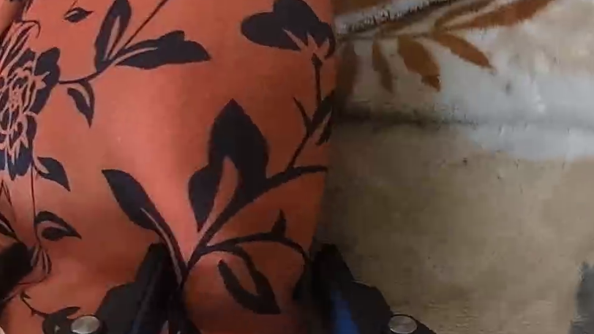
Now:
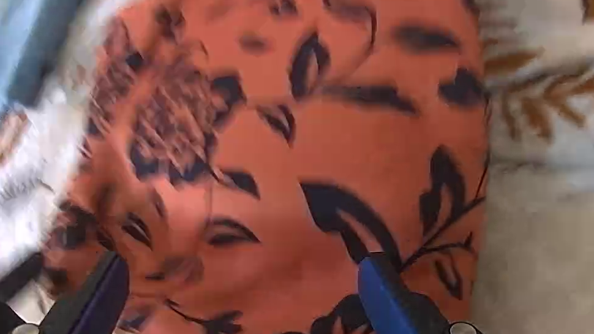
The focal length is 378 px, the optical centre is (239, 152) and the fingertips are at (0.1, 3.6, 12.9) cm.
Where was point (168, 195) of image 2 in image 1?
[10, 188]
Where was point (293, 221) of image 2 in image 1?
[101, 211]
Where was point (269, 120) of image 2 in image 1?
[75, 96]
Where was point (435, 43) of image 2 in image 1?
out of view
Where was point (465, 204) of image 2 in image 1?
[266, 180]
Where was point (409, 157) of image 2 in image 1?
[187, 124]
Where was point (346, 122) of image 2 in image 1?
[134, 89]
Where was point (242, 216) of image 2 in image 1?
[58, 208]
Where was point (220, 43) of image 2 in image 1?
[51, 16]
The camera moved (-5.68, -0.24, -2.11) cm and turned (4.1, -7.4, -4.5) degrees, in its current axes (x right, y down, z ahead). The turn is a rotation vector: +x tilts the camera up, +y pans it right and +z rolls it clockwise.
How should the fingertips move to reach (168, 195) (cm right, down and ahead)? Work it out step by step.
Match in image 1: (10, 188)
Lens distortion: too large to triangulate
Depth by eye ≈ 18.6 cm
Right of the camera = (x - centre x) * depth / focal length = (168 - 239) * 18.6 / 378 = -3.5 cm
Down from the camera = (y - centre y) * depth / focal length = (195 - 152) * 18.6 / 378 = 2.1 cm
From the fingertips = (right, down, depth) - fingertips = (-3.5, 2.1, 18.6) - (0.1, 3.6, 12.9) = (-3.6, -1.5, 5.7) cm
Would closing now pinch that exact spot? no
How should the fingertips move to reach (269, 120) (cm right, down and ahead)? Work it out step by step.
Match in image 1: (75, 96)
Lens distortion: too large to triangulate
Depth by eye ≈ 16.1 cm
Right of the camera = (x - centre x) * depth / focal length = (269 - 239) * 16.1 / 378 = 1.3 cm
Down from the camera = (y - centre y) * depth / focal length = (120 - 152) * 16.1 / 378 = -1.4 cm
From the fingertips = (right, down, depth) - fingertips = (1.3, -1.4, 16.1) - (0.1, 3.6, 12.9) = (1.2, -5.0, 3.2) cm
Would closing now pinch that exact spot? no
